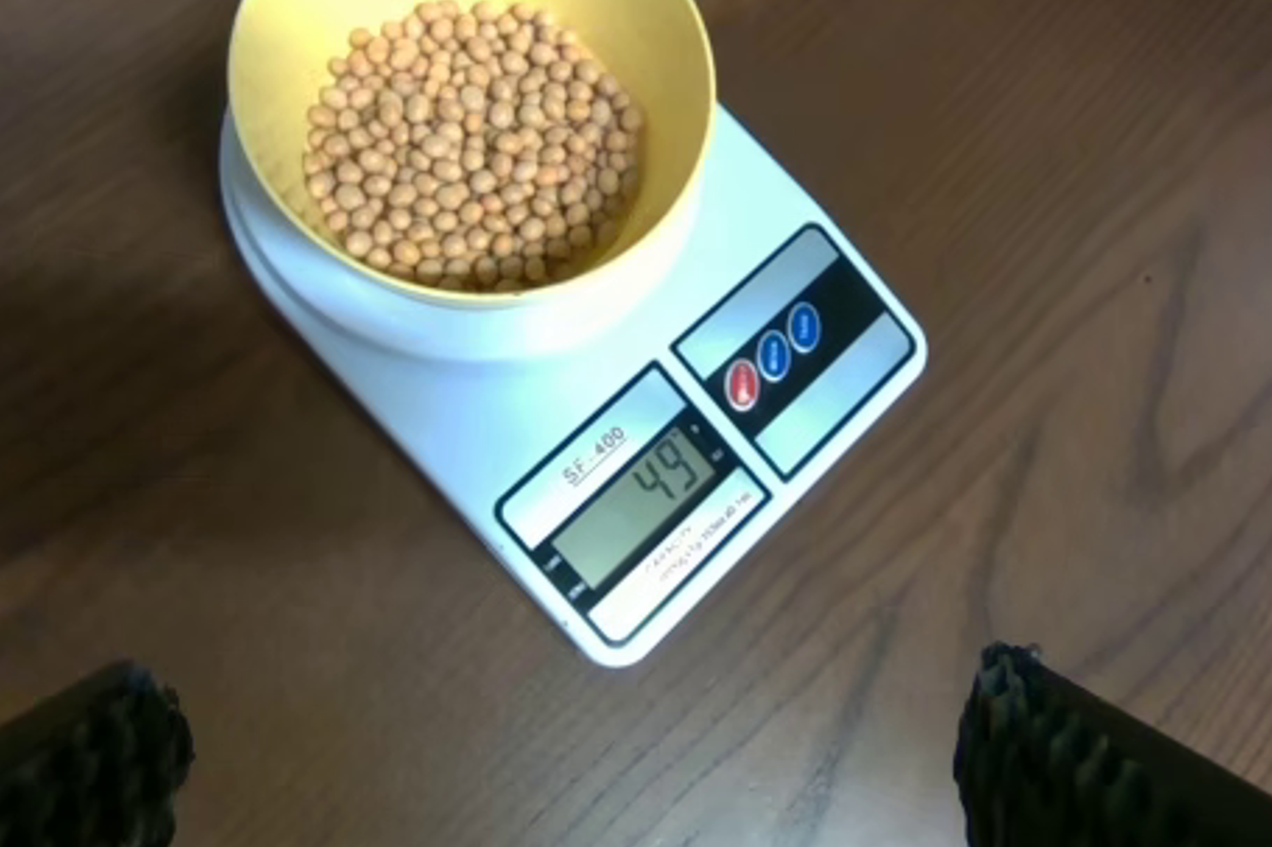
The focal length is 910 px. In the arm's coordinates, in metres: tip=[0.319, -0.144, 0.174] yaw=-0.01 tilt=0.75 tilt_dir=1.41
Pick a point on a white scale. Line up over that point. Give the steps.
White scale: pixel (798, 462)
Spot straight below the gripper: (488, 682)
Error right in the picture ≈ 0.092 m
Error up in the picture ≈ 0.066 m
Picture right, in the arm's axes = (cos(yaw), sin(yaw)) = (cos(-0.01), sin(-0.01)) = (1.000, -0.010)
Picture up, in the arm's axes = (-sin(yaw), cos(yaw)) = (0.010, 1.000)
Move = error right × picture right + error up × picture up = 0.092 × (1.000, -0.010) + 0.066 × (0.010, 1.000) = (0.093, 0.065) m
Target = tip + move = (0.319, -0.144) + (0.093, 0.065) = (0.412, -0.079) m
Distance to move = √(0.093² + 0.065²) = 0.113 m
Already lined up (within 0.02 m)? 0.113 ≥ 0.02, so no
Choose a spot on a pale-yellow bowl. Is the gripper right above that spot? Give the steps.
Pale-yellow bowl: pixel (661, 32)
Spot straight below the gripper: (488, 682)
Error right in the picture ≈ 0.036 m
Error up in the picture ≈ 0.169 m
Picture right, in the arm's axes = (cos(yaw), sin(yaw)) = (cos(-0.01), sin(-0.01)) = (1.000, -0.010)
Picture up, in the arm's axes = (-sin(yaw), cos(yaw)) = (0.010, 1.000)
Move = error right × picture right + error up × picture up = 0.036 × (1.000, -0.010) + 0.169 × (0.010, 1.000) = (0.038, 0.169) m
Target = tip + move = (0.319, -0.144) + (0.038, 0.169) = (0.357, 0.025) m
Distance to move = √(0.038² + 0.169²) = 0.173 m
Lined up (within 0.02 m)? 0.173 ≥ 0.02, so no
